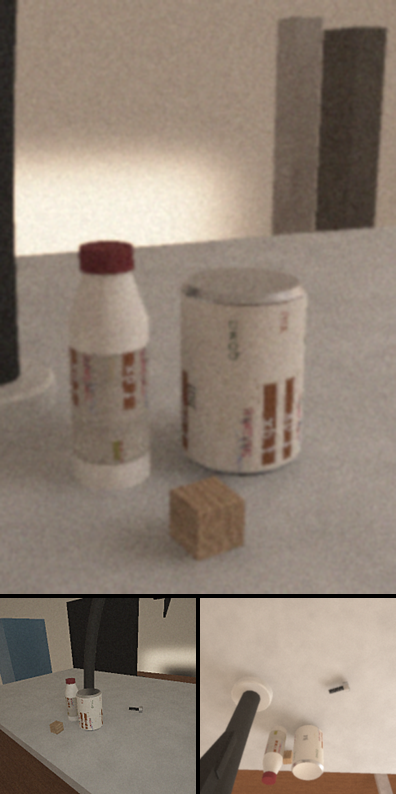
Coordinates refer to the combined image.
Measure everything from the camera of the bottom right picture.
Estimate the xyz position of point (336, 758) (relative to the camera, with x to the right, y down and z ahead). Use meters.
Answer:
(0.114, 0.185, 0.635)

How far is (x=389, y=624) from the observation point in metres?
0.374

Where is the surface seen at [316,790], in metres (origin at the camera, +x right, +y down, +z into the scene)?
(0.214, 1.073, 2.523)

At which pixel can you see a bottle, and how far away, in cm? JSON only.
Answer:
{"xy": [273, 754], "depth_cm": 49.5}

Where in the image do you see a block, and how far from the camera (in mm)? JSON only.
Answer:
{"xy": [287, 757], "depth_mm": 603}

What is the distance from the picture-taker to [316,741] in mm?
514

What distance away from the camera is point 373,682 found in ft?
1.502

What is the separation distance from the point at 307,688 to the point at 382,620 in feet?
0.714

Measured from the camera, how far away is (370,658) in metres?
0.422

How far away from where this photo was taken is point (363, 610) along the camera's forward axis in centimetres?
36.2

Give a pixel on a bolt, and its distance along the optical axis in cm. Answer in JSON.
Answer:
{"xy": [340, 688], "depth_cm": 45.7}

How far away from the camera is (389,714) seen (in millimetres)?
513

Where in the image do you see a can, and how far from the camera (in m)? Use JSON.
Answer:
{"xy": [308, 752], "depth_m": 0.482}

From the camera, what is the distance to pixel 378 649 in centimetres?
40.8

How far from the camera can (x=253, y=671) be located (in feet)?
1.523
